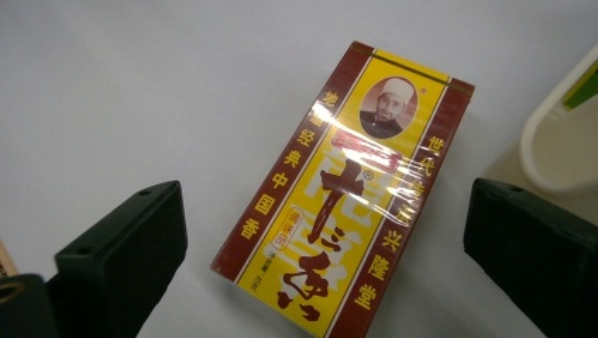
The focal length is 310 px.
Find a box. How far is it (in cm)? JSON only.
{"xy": [312, 249], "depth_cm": 11.1}
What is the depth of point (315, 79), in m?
0.167
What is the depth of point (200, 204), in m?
0.145
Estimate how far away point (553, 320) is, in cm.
6.2
